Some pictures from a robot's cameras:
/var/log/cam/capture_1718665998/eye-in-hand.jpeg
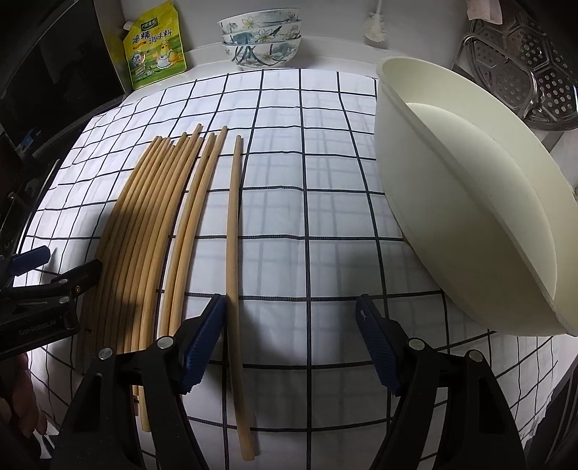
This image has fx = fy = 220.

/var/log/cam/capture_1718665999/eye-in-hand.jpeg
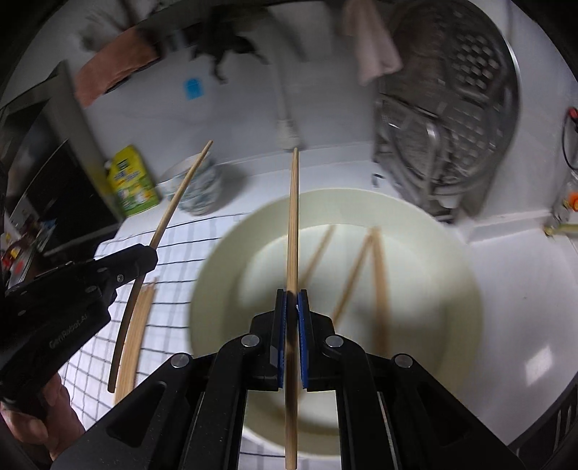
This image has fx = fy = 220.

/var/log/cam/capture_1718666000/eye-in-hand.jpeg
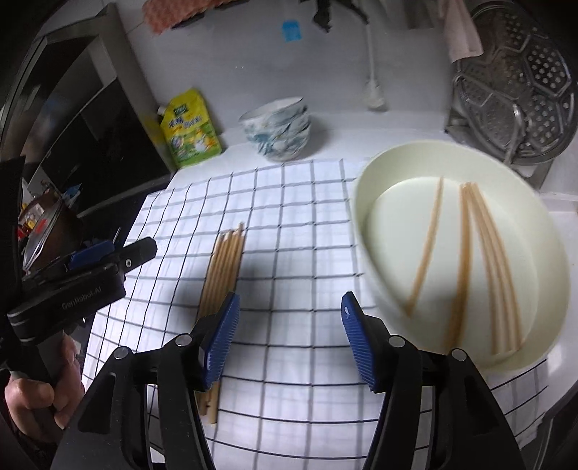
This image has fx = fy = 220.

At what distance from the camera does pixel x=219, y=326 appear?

8.6cm

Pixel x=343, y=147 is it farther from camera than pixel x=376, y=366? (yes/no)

Yes

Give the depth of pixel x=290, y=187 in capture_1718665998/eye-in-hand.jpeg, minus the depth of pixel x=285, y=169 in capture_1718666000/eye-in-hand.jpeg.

-19.0cm

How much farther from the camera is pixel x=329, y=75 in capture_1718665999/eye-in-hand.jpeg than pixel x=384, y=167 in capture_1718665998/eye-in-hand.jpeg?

19.3cm

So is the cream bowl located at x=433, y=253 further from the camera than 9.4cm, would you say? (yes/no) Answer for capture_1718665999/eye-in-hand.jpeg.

Yes

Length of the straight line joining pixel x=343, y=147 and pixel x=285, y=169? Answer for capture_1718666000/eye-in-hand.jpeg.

13.6cm

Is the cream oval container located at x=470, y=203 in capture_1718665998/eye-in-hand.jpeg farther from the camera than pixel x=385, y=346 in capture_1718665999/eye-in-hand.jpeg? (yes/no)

No

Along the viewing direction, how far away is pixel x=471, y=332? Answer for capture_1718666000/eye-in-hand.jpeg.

14.8cm

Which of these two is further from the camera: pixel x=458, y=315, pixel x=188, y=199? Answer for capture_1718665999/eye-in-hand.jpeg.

Pixel x=188, y=199

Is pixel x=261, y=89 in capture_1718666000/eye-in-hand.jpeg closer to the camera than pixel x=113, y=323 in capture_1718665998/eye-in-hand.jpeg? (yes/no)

No

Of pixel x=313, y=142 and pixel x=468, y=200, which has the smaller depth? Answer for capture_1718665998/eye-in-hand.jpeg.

Pixel x=468, y=200

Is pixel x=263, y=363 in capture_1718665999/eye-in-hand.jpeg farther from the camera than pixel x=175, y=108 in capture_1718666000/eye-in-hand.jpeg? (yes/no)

No

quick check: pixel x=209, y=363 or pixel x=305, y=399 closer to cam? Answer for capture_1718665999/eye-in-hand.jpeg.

Pixel x=209, y=363

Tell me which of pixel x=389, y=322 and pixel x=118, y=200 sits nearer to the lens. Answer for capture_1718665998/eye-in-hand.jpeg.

Pixel x=389, y=322

